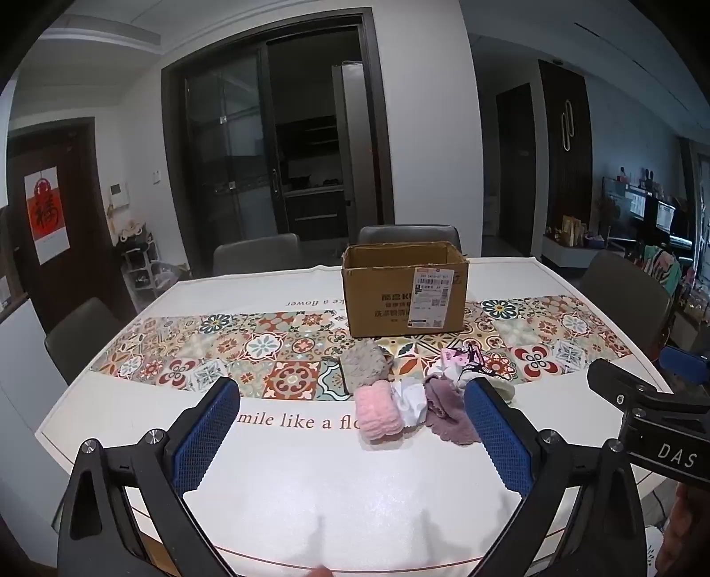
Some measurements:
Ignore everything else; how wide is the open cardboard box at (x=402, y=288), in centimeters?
approximately 22.8 cm
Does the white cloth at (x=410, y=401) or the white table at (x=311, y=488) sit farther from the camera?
the white cloth
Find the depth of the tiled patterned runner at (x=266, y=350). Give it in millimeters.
approximately 541 mm
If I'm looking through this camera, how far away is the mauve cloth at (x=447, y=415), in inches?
approximately 13.2 in
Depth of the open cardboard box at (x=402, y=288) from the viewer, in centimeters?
approximately 48.5 cm
